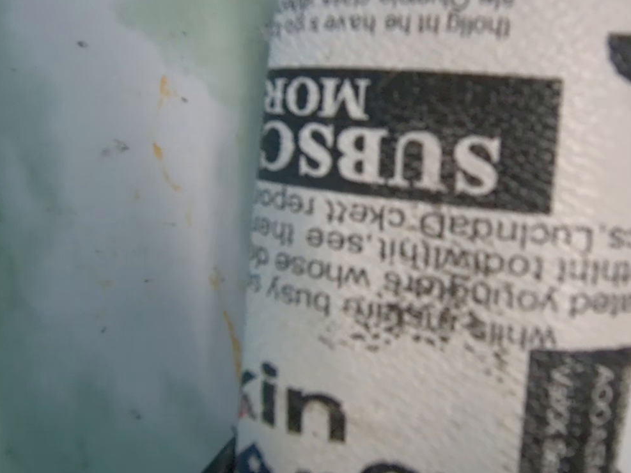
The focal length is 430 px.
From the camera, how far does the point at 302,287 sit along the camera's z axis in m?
0.066

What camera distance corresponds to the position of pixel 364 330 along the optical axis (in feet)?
0.201

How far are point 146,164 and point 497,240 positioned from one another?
7.5 cm

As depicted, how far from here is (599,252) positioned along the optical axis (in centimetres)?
5.2

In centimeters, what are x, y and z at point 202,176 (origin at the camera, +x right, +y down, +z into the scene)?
(-2.3, -1.2, 9.7)

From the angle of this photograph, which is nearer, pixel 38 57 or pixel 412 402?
pixel 412 402

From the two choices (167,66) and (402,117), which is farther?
(167,66)

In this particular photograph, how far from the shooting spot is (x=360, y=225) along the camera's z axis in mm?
61

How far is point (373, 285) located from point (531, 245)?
0.072 feet

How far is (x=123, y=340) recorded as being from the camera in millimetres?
106

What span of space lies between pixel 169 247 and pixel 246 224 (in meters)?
0.017

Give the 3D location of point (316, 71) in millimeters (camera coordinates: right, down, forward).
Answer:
(1, -23, 63)

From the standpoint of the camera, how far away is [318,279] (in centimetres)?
6.5

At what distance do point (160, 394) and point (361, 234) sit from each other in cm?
7.0

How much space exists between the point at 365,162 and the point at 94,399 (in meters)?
0.086

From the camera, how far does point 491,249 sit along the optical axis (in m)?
0.054

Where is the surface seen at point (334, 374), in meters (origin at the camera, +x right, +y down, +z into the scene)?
(0.003, 0.019, 0.064)

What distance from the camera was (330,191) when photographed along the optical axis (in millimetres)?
63

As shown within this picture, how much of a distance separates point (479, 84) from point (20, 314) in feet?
0.348

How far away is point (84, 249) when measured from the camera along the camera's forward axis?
0.104 m

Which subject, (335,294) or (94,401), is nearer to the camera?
(335,294)
